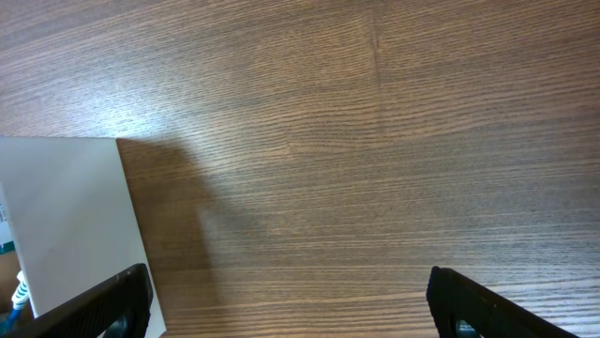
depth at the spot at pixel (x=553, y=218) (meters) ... 0.22
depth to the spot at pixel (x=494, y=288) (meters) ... 0.23
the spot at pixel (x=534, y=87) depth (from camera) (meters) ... 0.21
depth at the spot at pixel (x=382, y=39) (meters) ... 0.23
